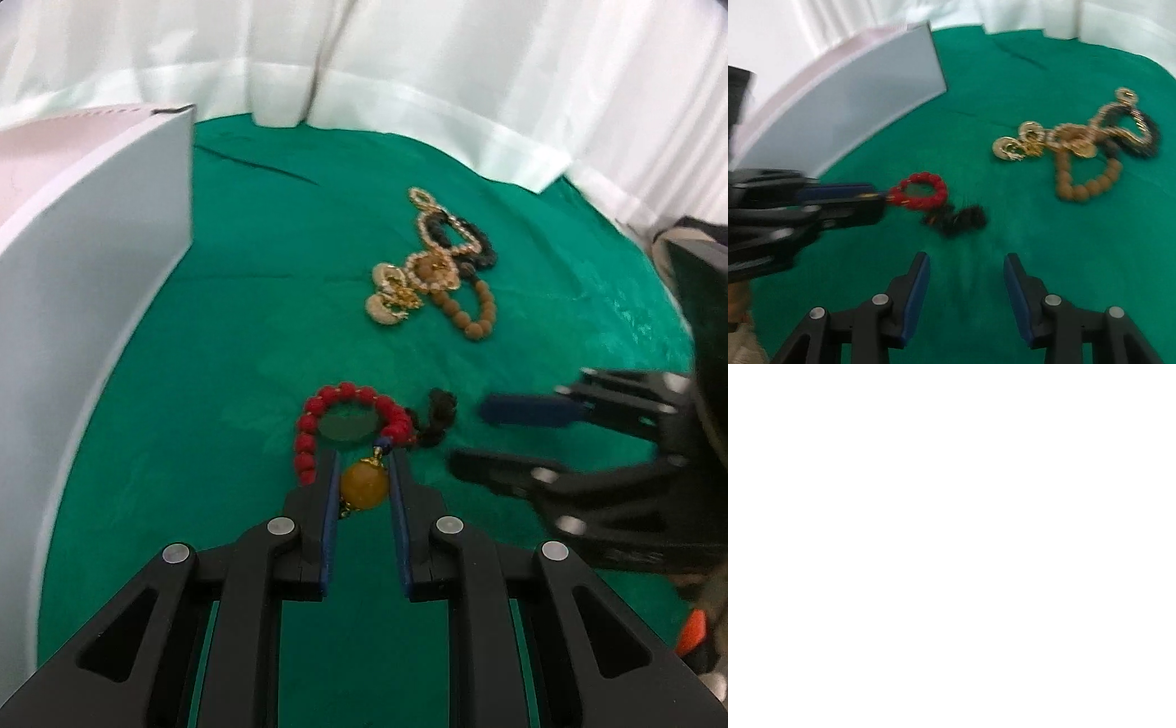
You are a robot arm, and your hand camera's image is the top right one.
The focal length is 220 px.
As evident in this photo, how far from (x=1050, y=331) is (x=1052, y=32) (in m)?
0.466

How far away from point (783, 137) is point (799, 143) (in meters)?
0.022

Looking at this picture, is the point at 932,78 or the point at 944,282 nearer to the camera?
the point at 944,282

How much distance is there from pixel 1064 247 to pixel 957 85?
23.7cm

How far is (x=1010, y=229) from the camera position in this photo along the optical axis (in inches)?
5.49

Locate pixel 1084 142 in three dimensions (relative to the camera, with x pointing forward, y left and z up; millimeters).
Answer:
(154, -108, 35)

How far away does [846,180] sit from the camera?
0.707 feet

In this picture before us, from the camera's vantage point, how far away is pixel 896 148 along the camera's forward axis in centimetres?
22.4

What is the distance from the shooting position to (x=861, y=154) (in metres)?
0.236

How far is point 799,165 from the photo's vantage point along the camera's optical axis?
0.213 m

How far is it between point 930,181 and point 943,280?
81 mm

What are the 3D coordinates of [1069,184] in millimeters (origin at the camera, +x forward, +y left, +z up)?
(141, -84, -1)

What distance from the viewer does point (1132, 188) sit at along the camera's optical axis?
12.8 cm

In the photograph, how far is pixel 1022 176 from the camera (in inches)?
6.39

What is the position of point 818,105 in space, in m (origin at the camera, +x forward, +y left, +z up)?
(0.191, 0.142, 0.083)

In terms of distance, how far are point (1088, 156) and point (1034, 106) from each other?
0.280ft

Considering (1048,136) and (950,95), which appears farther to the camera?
(950,95)

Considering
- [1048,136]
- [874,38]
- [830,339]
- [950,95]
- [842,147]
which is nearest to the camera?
[830,339]

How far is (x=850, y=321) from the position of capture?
2.54 inches

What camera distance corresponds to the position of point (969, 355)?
0.096 metres

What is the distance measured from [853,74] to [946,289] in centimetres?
21.7

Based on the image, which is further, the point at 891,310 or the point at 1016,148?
the point at 1016,148

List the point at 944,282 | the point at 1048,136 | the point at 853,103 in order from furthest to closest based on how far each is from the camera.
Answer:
the point at 853,103
the point at 1048,136
the point at 944,282
